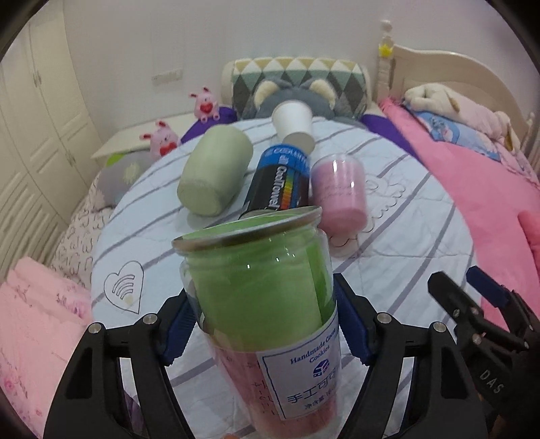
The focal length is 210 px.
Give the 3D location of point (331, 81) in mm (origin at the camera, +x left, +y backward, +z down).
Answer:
(-310, -775, -656)

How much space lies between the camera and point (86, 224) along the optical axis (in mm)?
873

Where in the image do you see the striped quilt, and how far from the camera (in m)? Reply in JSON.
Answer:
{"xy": [405, 256], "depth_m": 0.186}

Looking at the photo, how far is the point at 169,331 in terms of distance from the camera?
0.067 m

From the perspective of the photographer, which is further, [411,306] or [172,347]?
[411,306]

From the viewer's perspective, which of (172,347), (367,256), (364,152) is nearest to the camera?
(172,347)

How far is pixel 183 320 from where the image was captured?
81mm

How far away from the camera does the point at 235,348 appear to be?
67 millimetres

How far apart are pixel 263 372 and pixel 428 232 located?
25.0 cm

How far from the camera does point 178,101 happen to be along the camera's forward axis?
113.2 centimetres

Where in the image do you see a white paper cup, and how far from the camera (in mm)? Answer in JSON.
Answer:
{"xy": [293, 124], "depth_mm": 285}

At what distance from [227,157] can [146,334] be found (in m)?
0.206

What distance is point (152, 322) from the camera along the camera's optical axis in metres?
0.068

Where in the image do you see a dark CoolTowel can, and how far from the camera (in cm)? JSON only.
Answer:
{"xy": [279, 186], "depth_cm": 18.4}

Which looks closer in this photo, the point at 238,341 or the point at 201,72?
the point at 238,341

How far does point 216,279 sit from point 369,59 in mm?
1257

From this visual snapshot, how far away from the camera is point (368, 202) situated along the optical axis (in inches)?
9.51

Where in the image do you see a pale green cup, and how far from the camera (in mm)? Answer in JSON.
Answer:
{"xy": [216, 176], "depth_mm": 215}

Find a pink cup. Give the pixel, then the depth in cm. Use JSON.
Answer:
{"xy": [339, 192], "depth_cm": 18.4}

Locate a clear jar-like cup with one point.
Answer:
(263,280)

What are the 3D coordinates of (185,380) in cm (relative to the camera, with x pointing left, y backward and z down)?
(6.7, -12.8, 13.4)

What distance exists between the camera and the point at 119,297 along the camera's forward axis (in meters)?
0.178

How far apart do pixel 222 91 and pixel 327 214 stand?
101.2 cm
